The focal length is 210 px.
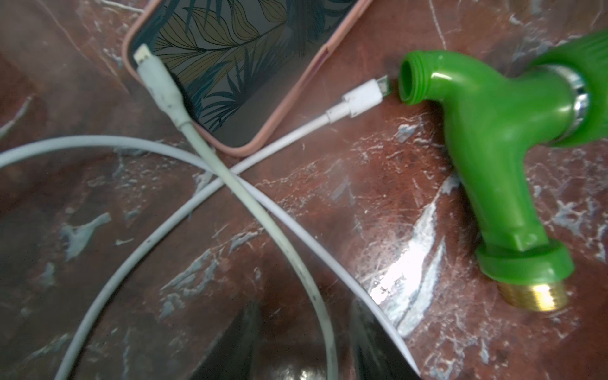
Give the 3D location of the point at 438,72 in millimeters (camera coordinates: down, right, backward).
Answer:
(-44, 55, -87)

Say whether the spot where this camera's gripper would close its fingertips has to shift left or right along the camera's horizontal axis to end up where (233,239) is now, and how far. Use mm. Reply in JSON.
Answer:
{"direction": "left", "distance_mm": 33}

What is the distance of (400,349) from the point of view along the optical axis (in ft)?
0.319

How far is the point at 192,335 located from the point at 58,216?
8.2 cm

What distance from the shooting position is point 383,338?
0.070 m

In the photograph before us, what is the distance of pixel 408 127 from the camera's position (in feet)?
0.343

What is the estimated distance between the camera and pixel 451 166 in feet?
0.341

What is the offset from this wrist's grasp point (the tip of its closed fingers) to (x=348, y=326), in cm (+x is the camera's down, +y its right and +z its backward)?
(1.0, 2.1, -0.4)

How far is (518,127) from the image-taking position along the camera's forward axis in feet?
0.266

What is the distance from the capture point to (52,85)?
0.335 feet

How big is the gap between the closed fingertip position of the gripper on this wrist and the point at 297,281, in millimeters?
11

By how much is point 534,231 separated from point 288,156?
3.97 inches

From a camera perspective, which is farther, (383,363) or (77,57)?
(77,57)

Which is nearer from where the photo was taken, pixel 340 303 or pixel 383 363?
pixel 383 363

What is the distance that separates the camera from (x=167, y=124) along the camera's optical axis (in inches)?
4.02

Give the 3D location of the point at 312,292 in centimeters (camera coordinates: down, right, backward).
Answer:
(4.5, 0.4, -10.0)

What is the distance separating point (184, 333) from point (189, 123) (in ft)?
0.291

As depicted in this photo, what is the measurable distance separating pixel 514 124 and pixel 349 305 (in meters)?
0.097

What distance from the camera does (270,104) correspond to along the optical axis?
0.310 feet

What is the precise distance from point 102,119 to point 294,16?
0.332 feet

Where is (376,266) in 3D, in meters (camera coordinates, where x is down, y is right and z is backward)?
(0.035, 0.035, -0.101)

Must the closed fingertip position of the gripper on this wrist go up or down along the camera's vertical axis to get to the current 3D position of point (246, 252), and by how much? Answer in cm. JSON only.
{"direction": "up", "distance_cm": 2.3}

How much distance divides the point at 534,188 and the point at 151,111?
0.189 m

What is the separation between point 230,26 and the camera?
96 mm

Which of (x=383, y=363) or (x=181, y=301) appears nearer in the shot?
(x=383, y=363)
